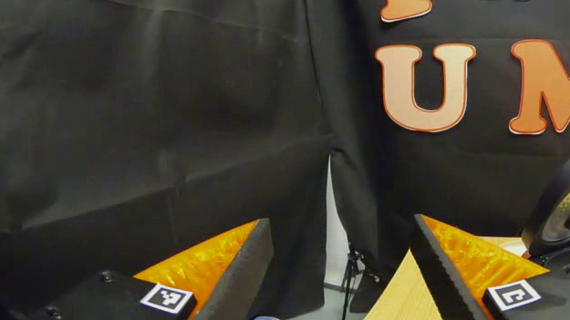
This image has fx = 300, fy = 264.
[request] am i right that the point at <234, 28> is further from camera than the point at <475, 172>
Return a boolean.
[reply] False
[request] How far is the point at <207, 112> to the point at <234, 28>? In centimetres, please. Answer in a sentence.
[reply] I get 26.5 cm.
[request] If I'm looking through this camera, how far away is the point at <165, 226>? In centimetres, please. Tell me briefly.
[reply] 53.2 cm.
[request] the point at <207, 112> further than 30 cm from cam
Return a boolean.
[reply] True
[request] What's the distance between the point at <98, 29> and the point at <475, 172>? In centimetres, please. Tell me briefly.
[reply] Close to 106.0 cm.
[request] How far away does the point at <337, 32> sit from the point where this was shot? In centimetres, please. Answer in a sentence.
[reply] It's about 95.8 cm away.
[request] ok so the point at <322, 259> and the point at <98, 29>, which one is further away from the camera in this shot
Answer in a sentence.
[reply] It would be the point at <322, 259>.
